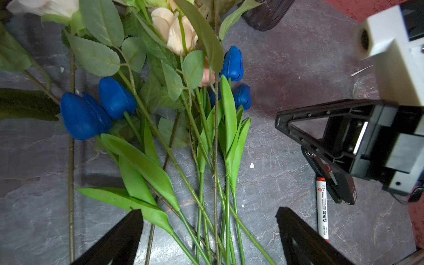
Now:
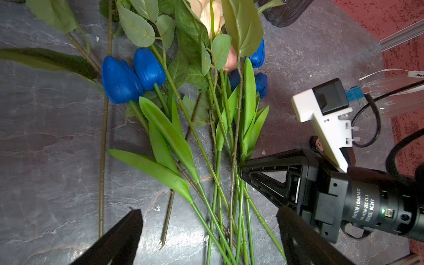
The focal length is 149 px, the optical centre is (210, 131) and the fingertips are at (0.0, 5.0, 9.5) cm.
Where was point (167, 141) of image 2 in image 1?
[140, 173]
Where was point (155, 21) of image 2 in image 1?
[120, 46]
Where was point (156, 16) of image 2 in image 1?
[121, 40]
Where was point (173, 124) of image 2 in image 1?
[146, 153]
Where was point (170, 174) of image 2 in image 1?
[145, 208]
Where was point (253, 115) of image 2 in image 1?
[235, 132]
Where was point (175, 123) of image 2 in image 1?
[149, 152]
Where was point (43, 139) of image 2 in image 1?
[6, 184]
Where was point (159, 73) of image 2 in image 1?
[126, 102]
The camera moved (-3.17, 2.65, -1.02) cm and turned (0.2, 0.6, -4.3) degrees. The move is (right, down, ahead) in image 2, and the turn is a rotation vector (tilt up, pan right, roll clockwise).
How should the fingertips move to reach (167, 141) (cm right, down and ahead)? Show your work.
Same point in image 1: (140, 173)
Lens distortion: small
Corrected for the turn = (140, 173) rotated by (-0.2, -0.6, 4.3) degrees = (135, 168)
Parallax in x = 135 - 167 = -32 px
Pixels from centre = 135 - 210 = -75 px
Depth = (focal length * move right - pixels from centre * move ahead) / parallax = (149 * (-3.17) - (-75) * (-1.02)) / (-32) = (-472.33 - 76.5) / (-32) = -548.83 / (-32) = 17.2 cm
Right of the camera = (x - centre x) * depth / focal length = (167 - 210) * 17.2 / 149 = -5.0 cm
Down from the camera = (y - centre y) * depth / focal length = (141 - 131) * 17.2 / 149 = 1.2 cm
From the fingertips = (right, down, depth) - fingertips = (-5.0, 1.2, 17.2) - (0.0, 5.0, 9.5) = (-5.0, -3.8, 7.7) cm
Would closing now pinch that exact spot? no
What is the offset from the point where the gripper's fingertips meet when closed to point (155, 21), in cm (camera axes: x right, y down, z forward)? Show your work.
Same point in image 1: (120, 46)
Lens distortion: small
Corrected for the turn = (120, 46) rotated by (-0.2, -0.6, 4.3) degrees = (125, 40)
Parallax in x = 125 - 155 = -30 px
Pixels from centre = 125 - 210 = -85 px
Depth = (focal length * move right - pixels from centre * move ahead) / parallax = (149 * (-3.17) - (-85) * (-1.02)) / (-30) = (-472.33 - 86.7) / (-30) = -559.03 / (-30) = 18.6 cm
Right of the camera ≈ -6.8 cm
Down from the camera ≈ -12.9 cm
From the fingertips = (right, down, depth) - fingertips = (-6.8, -12.9, 18.6) - (0.0, 5.0, 9.5) = (-6.8, -17.9, 9.1) cm
Would closing now pinch that exact spot? no
